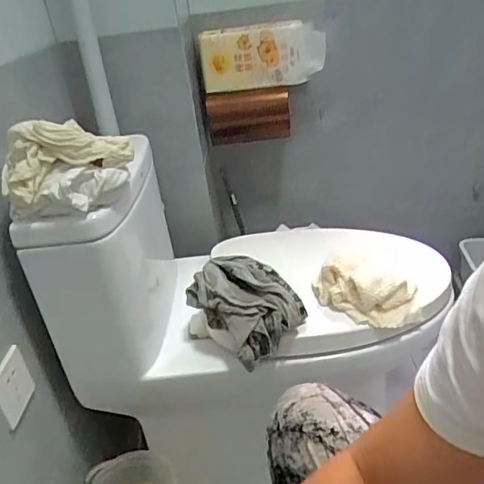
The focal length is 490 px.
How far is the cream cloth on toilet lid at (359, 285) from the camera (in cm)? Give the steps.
Edges: (321, 267), (421, 316)
Real size ≈ 18.7 cm
Size in the image = √((421 − 321)² + (316 − 267)²) = 111 px
Distance = focal length × real size / size in the image = 490 × 18.7 / 111 = 82.5 cm
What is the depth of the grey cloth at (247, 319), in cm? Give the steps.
Edges: (197, 271), (277, 348)
Real size ≈ 18.7 cm
Size in the image = √((277 − 197)² + (348 − 271)²) = 111 px
Distance = focal length × real size / size in the image = 490 × 18.7 / 111 = 82.5 cm
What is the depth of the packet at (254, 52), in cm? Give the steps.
Edges: (200, 62), (326, 48)
Real size ≈ 29.3 cm
Size in the image = √((326 − 200)² + (62 − 48)²) = 127 px
Distance = focal length × real size / size in the image = 490 × 29.3 / 127 = 113.0 cm
